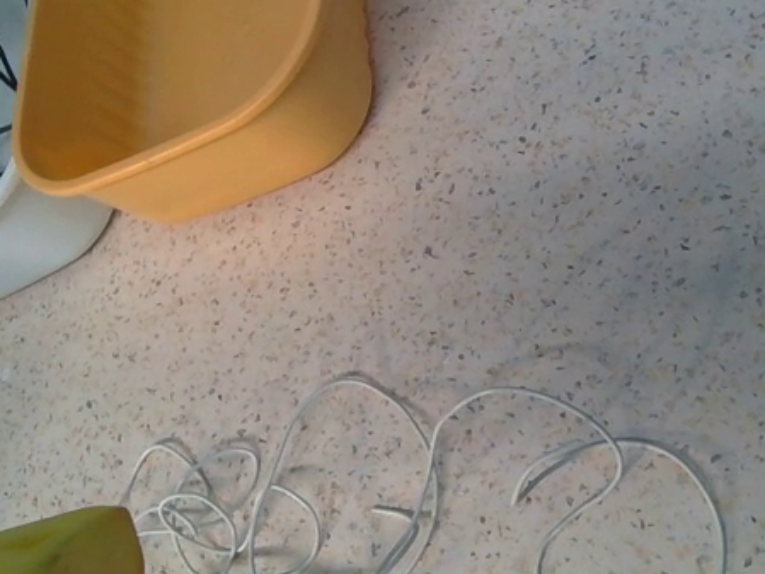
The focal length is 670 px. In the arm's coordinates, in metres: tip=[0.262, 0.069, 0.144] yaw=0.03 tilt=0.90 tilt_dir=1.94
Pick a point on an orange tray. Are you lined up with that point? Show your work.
Orange tray: pixel (186, 31)
Spot straight below the gripper: (635, 546)
Error right in the image ≈ -0.220 m
Error up in the image ≈ 0.274 m
Image right, in the arm's axes = (cos(yaw), sin(yaw)) = (cos(0.03), sin(0.03)) = (1.000, 0.030)
Image up, in the arm's axes = (-sin(yaw), cos(yaw)) = (-0.030, 1.000)
Move = error right × image right + error up × image up = -0.220 × (1.000, 0.030) + 0.274 × (-0.030, 1.000) = (-0.228, 0.267) m
Target = tip + move = (0.262, 0.069) + (-0.228, 0.267) = (0.034, 0.336) m
Length of the move = √((-0.228)² + 0.267²) = 0.351 m
Lined up (within 0.02 m)? 0.351 ≥ 0.02, so no
